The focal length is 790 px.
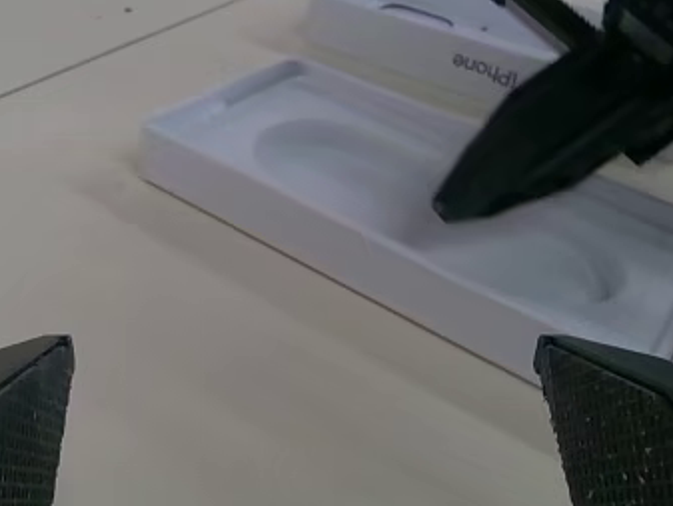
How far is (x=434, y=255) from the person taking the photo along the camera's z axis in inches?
9.98

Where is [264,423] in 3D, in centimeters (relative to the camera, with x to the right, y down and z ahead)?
(-1.8, 4.1, 18.9)

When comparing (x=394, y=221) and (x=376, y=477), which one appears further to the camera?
(x=394, y=221)

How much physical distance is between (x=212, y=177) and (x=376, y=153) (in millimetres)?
71

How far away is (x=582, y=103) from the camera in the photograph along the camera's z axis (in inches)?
9.35

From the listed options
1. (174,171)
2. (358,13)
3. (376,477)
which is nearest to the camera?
(376,477)

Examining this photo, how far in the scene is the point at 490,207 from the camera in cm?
24.0

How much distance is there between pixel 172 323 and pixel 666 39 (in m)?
0.157

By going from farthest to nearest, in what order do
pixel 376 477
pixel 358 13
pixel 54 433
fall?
1. pixel 358 13
2. pixel 376 477
3. pixel 54 433

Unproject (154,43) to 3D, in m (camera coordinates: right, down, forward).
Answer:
(-0.086, -0.100, 0.371)

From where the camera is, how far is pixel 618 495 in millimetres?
85

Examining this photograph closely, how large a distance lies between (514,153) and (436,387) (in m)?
0.071

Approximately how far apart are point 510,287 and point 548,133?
0.047m

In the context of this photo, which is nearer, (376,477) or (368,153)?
(376,477)

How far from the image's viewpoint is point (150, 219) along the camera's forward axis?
0.254 meters

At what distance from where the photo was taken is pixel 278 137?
294mm

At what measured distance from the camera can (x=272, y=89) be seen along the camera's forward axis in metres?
0.321

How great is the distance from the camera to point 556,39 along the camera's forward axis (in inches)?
10.47

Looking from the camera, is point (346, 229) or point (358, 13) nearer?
point (346, 229)

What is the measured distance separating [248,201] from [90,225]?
5.1cm

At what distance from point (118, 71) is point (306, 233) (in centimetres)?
15.1

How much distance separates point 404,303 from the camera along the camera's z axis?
9.12 inches

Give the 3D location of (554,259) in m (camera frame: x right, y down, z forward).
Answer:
(0.068, 0.002, 0.260)
